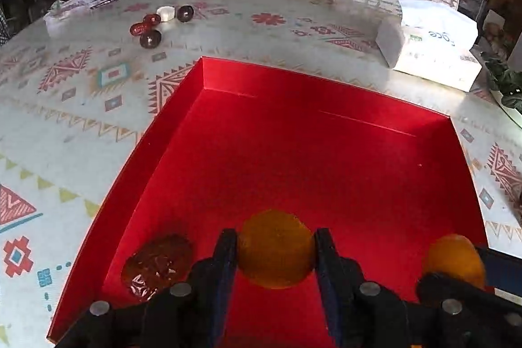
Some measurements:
Identify the one closer to the camera: the orange at (276, 248) or the tissue box at (423, 53).
the orange
Can I get the width of the orange at (276, 248) (centimeters)? Roughly is fine. Spell it out.
three centimetres
Tell which is farther away: the red tray at (244, 140) or the dark reddish fruit at (149, 39).
the dark reddish fruit
